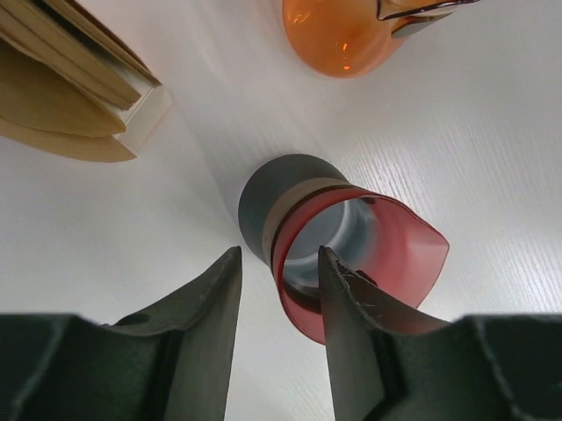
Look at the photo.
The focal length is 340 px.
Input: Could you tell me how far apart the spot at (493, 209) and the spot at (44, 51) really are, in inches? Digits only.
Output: 13.5
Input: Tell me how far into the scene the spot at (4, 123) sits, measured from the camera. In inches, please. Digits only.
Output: 6.1
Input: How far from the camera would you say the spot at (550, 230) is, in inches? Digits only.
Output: 12.8
